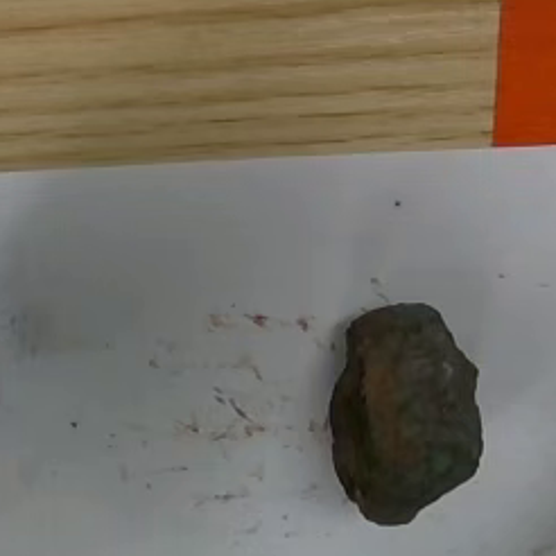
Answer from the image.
> Does the width of the small dark brown mineral exceed 1 centimeter? Write 1 for yes and 0 for no.
1
> Without touching the camera, which way should the small dark brown mineral be moved sideways so that it's centred horizontally in the frame?
Left
